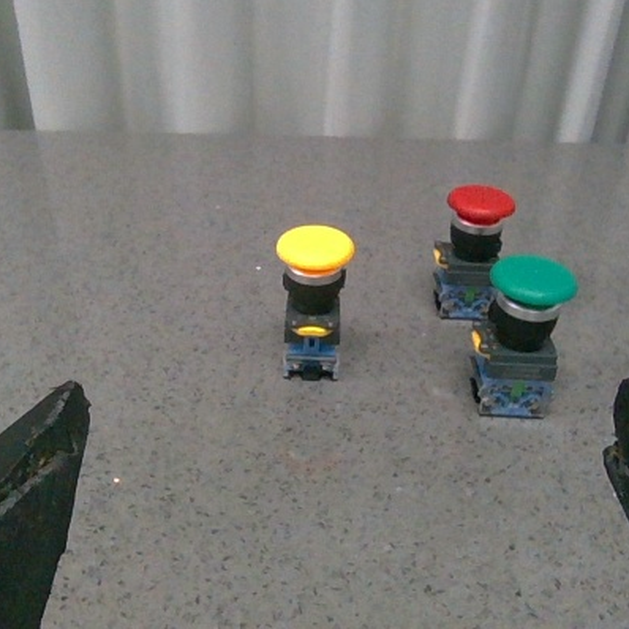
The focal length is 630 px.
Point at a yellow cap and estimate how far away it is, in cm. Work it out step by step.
Pixel: (307, 248)
Edge pixels: (277, 249), (354, 249)
Span in pixels = 354 - 277 = 77 px
Actual span: about 3.8 cm
Distance from the camera = focal length * actual span / span in pixels = 630 * 3.8 / 77 = 31.1 cm
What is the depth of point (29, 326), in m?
0.367
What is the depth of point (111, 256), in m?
0.440
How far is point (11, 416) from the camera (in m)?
0.303
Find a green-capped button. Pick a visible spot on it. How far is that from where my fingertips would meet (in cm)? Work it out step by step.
Where the fingertips would meet: at (339, 392), depth: about 10.2 cm
Green-capped button: at (531, 280), depth: about 27.3 cm
Forward = object depth - fingertip depth = 27.3 - 10.2 = 17.1 cm
Right of the fingertips: about 9.8 cm
Down from the fingertips: about -1.2 cm
Total distance = sqrt(forward^2 + right^2 + down^2) = sqrt(17.1^2 + 9.8^2 + (-1.2)^2) = 19.7 cm
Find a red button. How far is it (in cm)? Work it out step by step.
Pixel: (479, 203)
Edge pixels: (449, 205), (514, 205)
Span in pixels = 514 - 449 = 65 px
Actual span: about 3.5 cm
Distance from the camera = focal length * actual span / span in pixels = 630 * 3.5 / 65 = 33.9 cm
